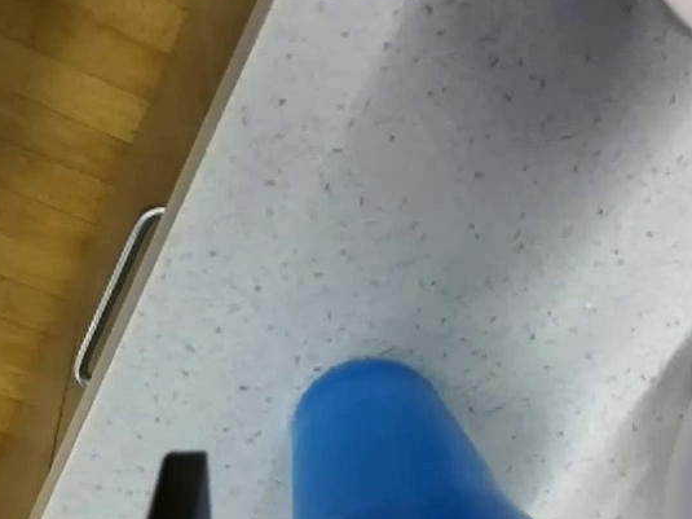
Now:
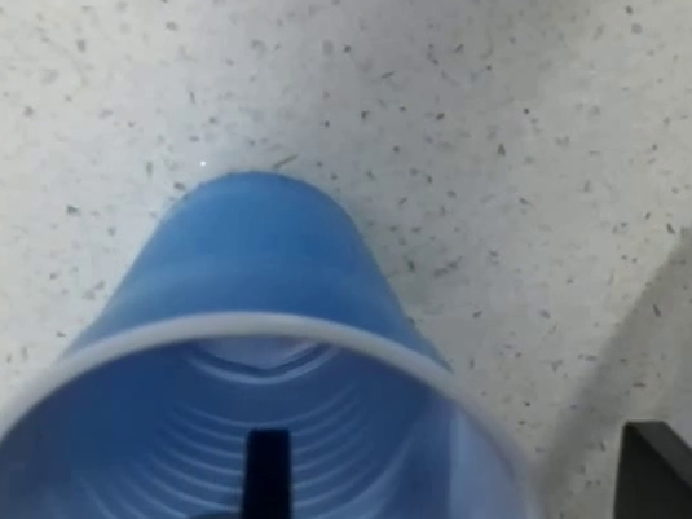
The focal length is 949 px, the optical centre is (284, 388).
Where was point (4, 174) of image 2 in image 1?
[197, 367]
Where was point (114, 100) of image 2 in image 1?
[276, 319]
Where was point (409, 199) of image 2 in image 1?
[471, 370]
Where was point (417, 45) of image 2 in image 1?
[479, 278]
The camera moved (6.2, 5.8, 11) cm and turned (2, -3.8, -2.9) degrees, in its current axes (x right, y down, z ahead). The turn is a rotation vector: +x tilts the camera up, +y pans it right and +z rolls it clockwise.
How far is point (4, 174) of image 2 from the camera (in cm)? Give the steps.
Match in image 1: (197, 367)
Lens distortion: small
Corrected for the turn = (197, 367) rotated by (-2, 3.8, 2.9) degrees = (261, 397)
Shift in x = 261 - 4 = 257 px
Pixels from centre = 261 - 284 = -23 px
Depth = (focal length × move right - pixels from centre × move ahead) / shift = (949 × 6.2 - (-23) × 11) / 257 = (5883.8 - (-253)) / 257 = 6136.8 / 257 = 23.9 cm
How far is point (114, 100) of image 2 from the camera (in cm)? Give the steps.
Match in image 1: (276, 319)
Lens distortion: small
Corrected for the turn = (276, 319) rotated by (-2, 3.8, 2.9) degrees = (342, 353)
Shift in y = 353 - 100 = 253 px
Pixels from centre = 353 - 388 = -35 px
Depth = (focal length × move down - pixels from centre × move ahead) / shift = (949 × 5.8 - (-35) × 11) / 253 = (5504.2 - (-385)) / 253 = 5889.2 / 253 = 23.3 cm
